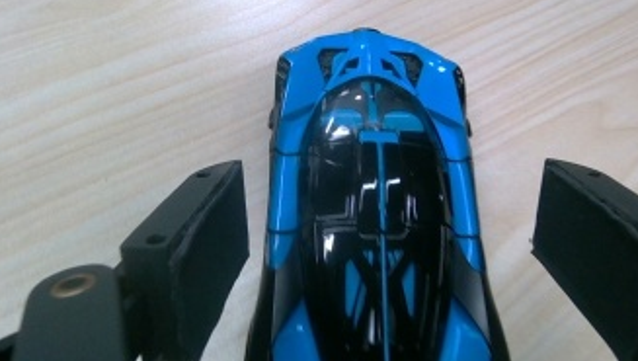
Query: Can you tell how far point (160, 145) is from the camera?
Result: 0.160 meters
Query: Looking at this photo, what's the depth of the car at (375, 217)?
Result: 0.115 meters
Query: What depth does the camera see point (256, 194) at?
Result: 0.153 meters
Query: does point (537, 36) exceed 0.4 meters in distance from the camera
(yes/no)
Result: no
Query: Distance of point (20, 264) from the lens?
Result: 0.141 meters
